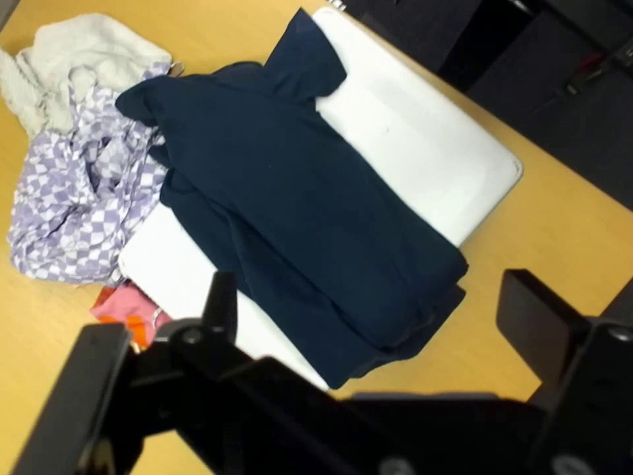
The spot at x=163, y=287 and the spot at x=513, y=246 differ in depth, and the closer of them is the spot at x=163, y=287.
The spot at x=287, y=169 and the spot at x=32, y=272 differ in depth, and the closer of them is the spot at x=287, y=169.
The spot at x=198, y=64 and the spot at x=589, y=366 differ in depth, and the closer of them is the spot at x=589, y=366.
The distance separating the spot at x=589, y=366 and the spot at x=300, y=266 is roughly 405mm.
